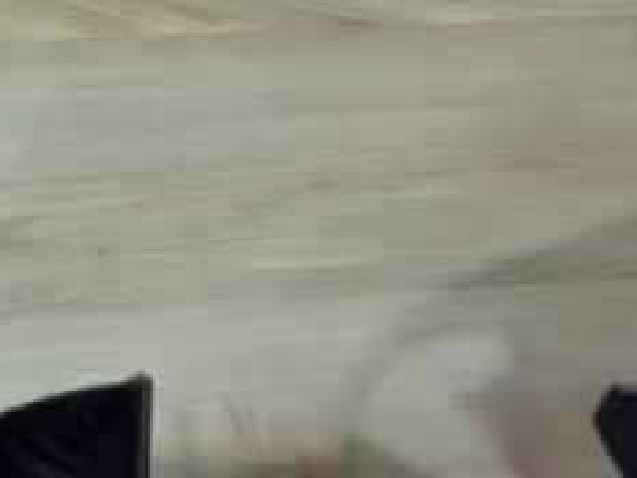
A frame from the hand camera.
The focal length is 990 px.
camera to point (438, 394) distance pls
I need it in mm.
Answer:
about 468 millimetres
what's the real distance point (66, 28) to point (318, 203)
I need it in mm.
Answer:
about 150 millimetres
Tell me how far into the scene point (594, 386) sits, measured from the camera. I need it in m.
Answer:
about 0.486 metres
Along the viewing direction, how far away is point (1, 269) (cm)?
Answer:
about 44.0 centimetres
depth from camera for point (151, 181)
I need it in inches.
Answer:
about 18.5 inches
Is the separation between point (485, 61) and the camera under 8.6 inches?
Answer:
no
